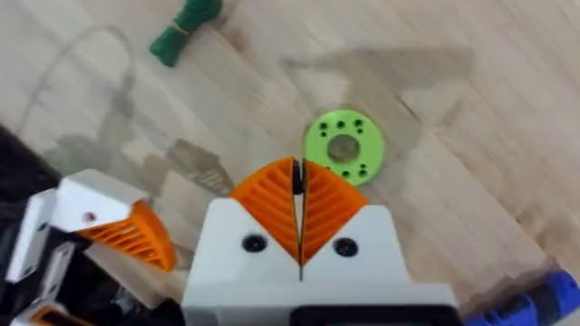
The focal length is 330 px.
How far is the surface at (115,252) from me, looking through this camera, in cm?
Around 46.2 centimetres.
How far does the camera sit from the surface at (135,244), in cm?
Around 25.8 centimetres.
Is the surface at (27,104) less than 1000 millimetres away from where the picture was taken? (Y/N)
Y.
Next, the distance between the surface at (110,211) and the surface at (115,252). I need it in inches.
Around 10.3 inches.
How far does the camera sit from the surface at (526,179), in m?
Around 0.376 metres.
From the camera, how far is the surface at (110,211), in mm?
Around 244 millimetres.
